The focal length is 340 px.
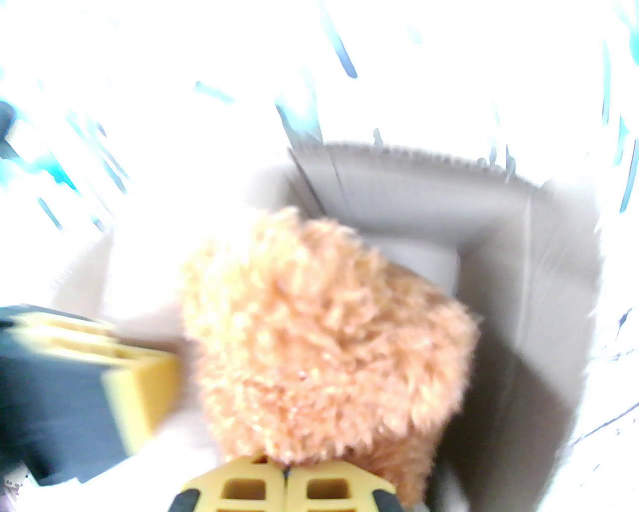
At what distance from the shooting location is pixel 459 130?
1.230ft

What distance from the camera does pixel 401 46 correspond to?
12.56 inches

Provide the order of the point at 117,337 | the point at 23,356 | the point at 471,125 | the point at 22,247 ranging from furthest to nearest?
the point at 22,247
the point at 471,125
the point at 117,337
the point at 23,356

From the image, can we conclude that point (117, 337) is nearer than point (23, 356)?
No

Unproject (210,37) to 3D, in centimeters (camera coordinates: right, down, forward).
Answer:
(-10.5, -30.1, 37.0)

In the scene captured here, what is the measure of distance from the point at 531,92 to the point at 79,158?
844 millimetres

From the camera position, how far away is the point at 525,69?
0.272m

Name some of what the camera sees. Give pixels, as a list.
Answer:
- corrugated cardboard express box [424,200]

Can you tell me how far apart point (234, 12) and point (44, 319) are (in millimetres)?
413

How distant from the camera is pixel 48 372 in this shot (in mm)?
76

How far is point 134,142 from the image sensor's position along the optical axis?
55.1 centimetres

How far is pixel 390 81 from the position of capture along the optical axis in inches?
14.15

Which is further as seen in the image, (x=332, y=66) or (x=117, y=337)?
(x=332, y=66)

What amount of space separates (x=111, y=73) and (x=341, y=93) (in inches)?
15.24

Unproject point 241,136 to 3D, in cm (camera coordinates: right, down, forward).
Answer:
(-7.1, -18.8, 48.8)

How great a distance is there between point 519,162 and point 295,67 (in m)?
0.338

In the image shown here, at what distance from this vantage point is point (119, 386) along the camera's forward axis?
0.092 metres

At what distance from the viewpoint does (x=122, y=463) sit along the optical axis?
0.309 ft
